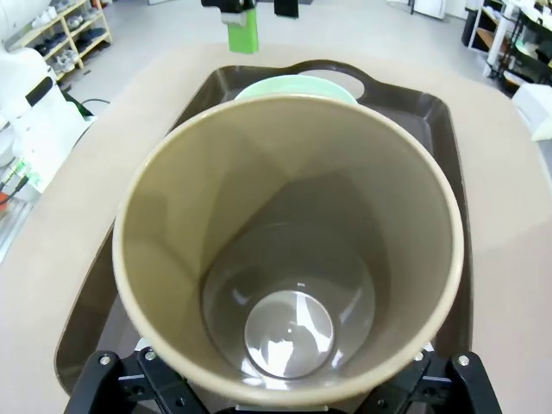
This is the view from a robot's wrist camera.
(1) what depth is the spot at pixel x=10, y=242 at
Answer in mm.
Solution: 426
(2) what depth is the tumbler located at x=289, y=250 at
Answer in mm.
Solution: 144
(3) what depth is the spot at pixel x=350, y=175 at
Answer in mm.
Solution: 107
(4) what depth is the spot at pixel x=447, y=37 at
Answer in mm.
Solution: 2366
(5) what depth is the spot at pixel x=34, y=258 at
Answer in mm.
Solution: 252
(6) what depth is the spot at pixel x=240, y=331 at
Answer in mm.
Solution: 141
